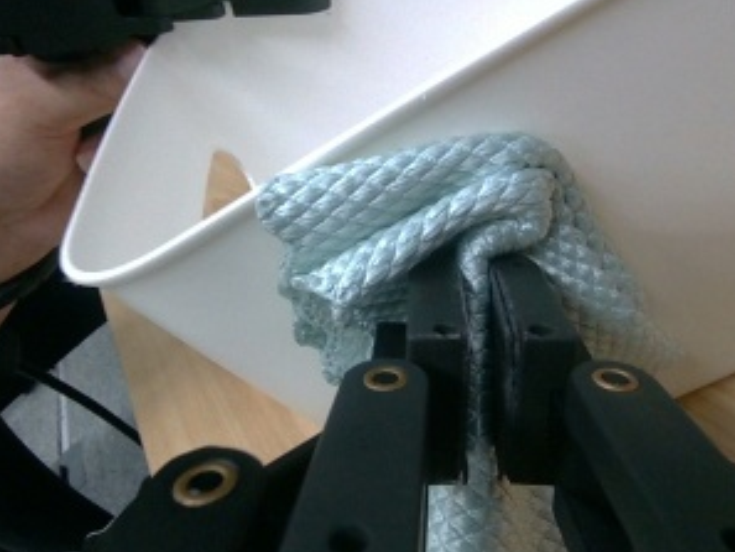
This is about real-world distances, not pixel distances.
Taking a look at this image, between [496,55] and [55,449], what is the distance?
5.643 ft

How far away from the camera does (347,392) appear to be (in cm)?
6.9

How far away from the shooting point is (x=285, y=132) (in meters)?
0.267

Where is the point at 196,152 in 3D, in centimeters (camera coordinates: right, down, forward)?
(-6.6, -4.8, 21.6)

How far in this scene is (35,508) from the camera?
468 mm

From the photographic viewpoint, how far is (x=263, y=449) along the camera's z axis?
0.260 m

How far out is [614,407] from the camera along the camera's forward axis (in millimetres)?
63

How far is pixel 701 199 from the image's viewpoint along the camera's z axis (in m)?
0.106

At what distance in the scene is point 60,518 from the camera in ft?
1.586

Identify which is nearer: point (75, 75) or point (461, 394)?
point (461, 394)

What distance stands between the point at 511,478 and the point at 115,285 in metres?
0.091

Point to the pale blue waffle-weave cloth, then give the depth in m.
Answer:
(473, 209), 0.089 m

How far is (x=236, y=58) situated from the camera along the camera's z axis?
242mm

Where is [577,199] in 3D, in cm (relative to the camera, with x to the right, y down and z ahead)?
(3.9, -1.4, 9.6)

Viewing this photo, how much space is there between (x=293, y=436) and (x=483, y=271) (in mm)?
187

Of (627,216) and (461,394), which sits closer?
(461,394)

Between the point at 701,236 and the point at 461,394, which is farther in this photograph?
the point at 701,236

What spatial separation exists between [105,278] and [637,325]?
113 millimetres
